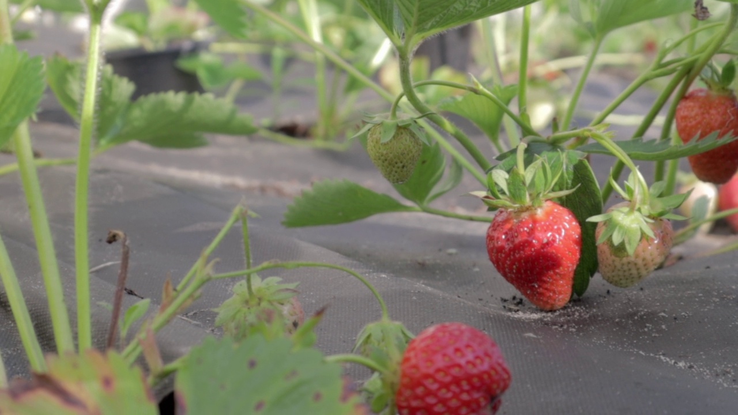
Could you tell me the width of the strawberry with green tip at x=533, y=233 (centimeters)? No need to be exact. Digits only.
3
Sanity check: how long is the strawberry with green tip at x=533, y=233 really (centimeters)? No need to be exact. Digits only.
5
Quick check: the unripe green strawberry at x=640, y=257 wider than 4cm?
no
